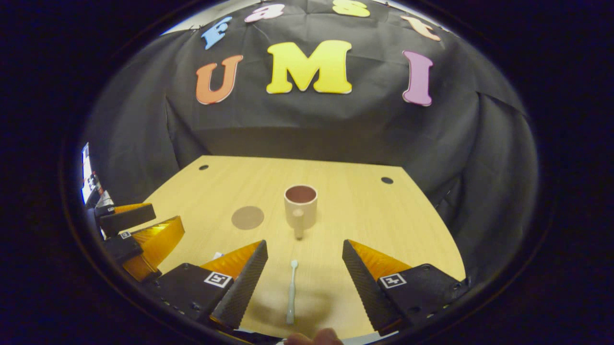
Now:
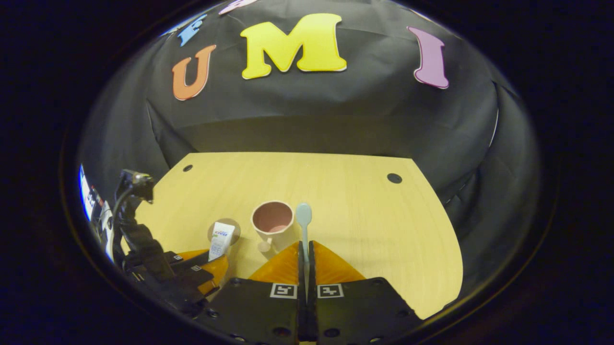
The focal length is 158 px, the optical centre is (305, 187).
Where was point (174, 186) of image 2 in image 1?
[190, 182]
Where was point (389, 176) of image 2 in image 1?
[385, 182]
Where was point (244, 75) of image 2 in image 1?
[268, 90]
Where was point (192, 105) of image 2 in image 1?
[214, 109]
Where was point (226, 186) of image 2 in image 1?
[246, 182]
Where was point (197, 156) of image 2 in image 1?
[211, 158]
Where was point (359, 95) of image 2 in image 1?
[360, 114]
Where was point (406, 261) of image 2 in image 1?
[403, 237]
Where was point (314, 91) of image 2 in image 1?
[325, 109]
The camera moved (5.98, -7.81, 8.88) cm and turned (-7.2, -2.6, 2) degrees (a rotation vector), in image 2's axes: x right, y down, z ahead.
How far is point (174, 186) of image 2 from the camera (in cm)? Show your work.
Match in image 1: (190, 182)
Lens distortion: too large to triangulate
Estimated depth ≈ 48.6 cm
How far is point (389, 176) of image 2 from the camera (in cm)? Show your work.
Match in image 1: (385, 182)
Lens distortion: too large to triangulate
Estimated depth ≈ 44.7 cm
